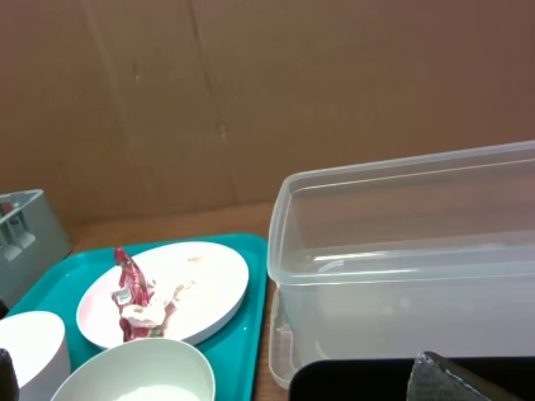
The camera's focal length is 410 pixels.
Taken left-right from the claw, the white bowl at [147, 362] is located 0.053m left.
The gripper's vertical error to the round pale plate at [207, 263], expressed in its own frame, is 0.174m down.
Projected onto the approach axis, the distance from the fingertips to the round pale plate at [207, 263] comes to 0.348m.
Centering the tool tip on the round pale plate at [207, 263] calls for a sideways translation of 0.007m left.
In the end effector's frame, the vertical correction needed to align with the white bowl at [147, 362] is 0.173m down.
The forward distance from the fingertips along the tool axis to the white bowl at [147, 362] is 0.186m.
